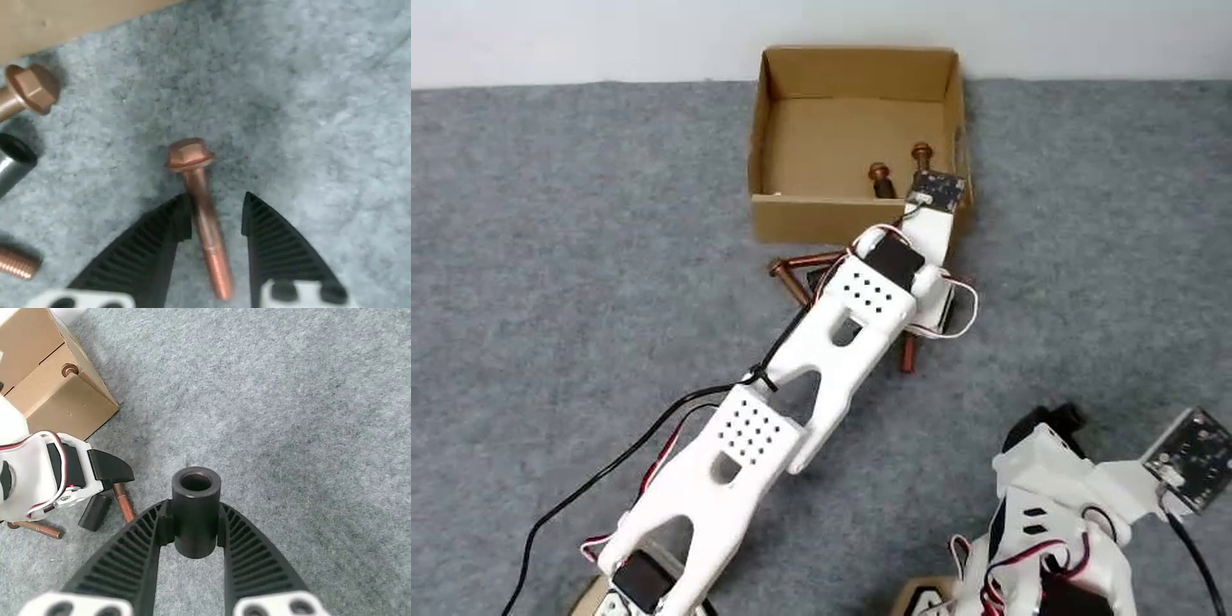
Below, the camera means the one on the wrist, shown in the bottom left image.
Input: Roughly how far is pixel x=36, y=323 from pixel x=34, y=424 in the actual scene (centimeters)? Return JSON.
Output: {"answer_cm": 18.6}
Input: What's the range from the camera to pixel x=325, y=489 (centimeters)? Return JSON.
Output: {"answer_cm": 22.1}
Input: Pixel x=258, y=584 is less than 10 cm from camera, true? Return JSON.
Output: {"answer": true}
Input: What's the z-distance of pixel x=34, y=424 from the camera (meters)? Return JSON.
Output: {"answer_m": 0.282}
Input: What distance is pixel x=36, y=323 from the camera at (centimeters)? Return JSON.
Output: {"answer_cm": 38.1}
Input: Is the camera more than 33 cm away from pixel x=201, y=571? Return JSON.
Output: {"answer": false}
